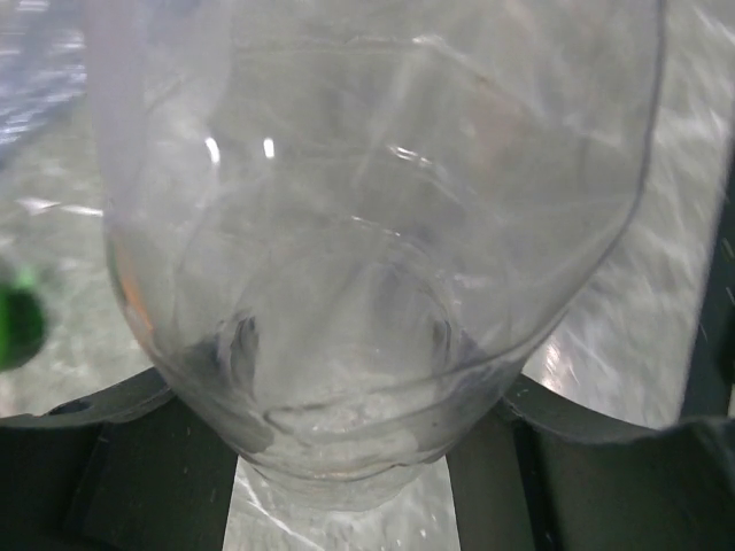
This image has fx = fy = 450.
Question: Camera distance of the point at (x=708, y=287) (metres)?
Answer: About 0.234 m

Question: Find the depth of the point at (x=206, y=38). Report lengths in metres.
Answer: About 0.303 m

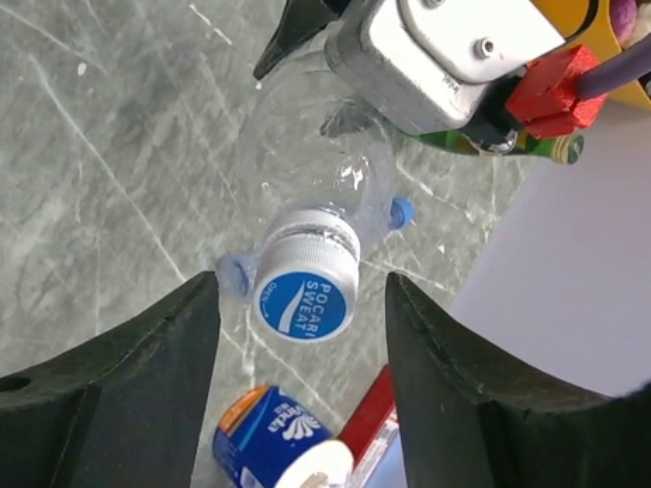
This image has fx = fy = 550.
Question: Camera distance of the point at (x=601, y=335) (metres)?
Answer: About 0.670 m

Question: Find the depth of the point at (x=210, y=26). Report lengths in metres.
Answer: About 0.410 m

